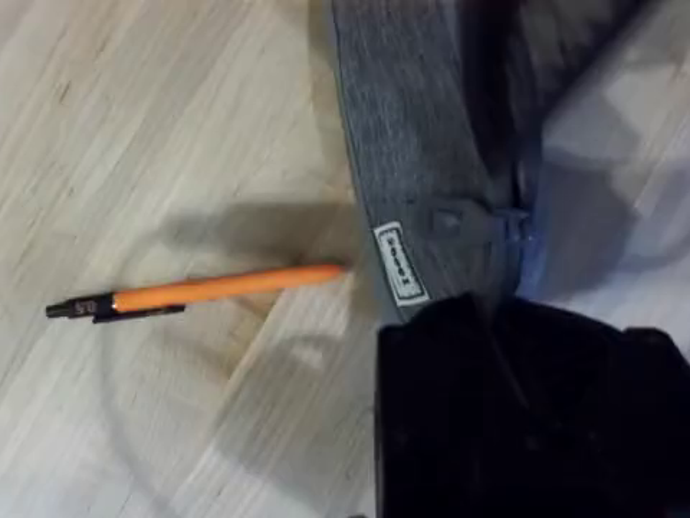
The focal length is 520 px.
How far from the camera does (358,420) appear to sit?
0.27 metres

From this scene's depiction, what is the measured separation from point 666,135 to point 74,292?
32.4cm

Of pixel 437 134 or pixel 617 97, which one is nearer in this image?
pixel 437 134

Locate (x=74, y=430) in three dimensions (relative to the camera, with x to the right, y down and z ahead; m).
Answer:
(-0.135, 0.086, 0.266)

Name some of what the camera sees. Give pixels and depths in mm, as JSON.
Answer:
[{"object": "bag", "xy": [410, 130], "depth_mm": 196}]

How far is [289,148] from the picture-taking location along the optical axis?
0.27m

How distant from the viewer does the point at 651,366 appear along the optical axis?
0.14m

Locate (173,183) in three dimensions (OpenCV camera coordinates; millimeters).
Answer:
(-88, -38, 272)

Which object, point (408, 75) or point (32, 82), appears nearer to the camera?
point (408, 75)

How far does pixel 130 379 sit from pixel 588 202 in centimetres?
25.7

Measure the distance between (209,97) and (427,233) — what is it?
147 millimetres

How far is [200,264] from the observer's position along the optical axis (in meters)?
0.27

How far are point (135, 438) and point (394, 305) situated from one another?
15.4 centimetres

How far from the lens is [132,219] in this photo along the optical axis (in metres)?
0.27

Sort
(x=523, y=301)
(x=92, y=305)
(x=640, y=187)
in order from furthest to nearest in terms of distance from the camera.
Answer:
(x=640, y=187), (x=92, y=305), (x=523, y=301)

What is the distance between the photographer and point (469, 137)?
0.18 meters

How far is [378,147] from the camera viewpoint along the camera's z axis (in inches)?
8.10

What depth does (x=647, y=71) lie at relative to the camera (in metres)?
0.28
